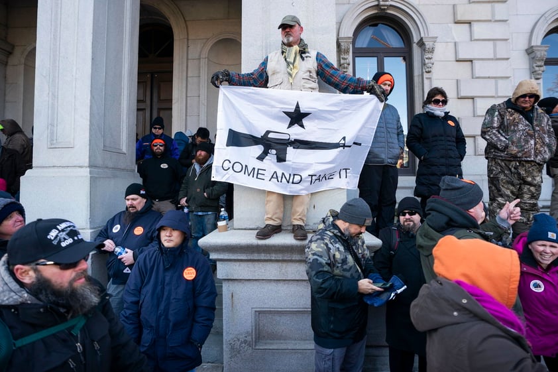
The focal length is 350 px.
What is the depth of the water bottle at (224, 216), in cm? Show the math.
Edges: (223, 208), (223, 222)
Actual span ≈ 19.3 cm
Span in pixels = 222 - 208 = 14 px
Depth = focal length * actual span / span in pixels = 350 * 19.3 / 14 = 482.5 cm
